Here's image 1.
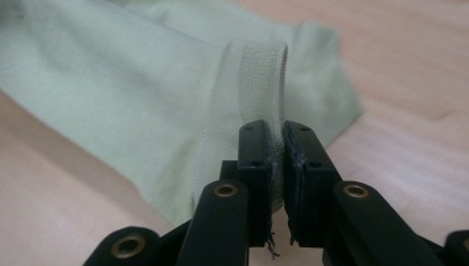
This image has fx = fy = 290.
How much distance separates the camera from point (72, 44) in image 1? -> 149 millimeters
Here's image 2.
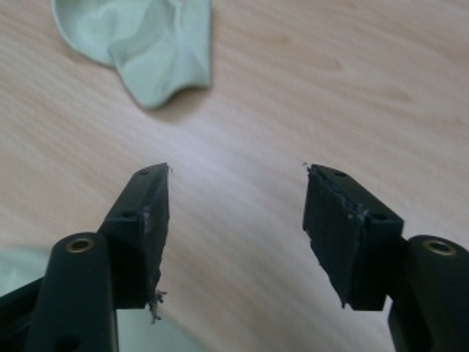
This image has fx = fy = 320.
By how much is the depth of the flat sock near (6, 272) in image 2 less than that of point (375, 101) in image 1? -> 29 millimeters
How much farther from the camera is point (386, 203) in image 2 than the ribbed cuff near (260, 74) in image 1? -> 86 millimeters
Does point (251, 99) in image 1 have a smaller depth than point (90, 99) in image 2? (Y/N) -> Y
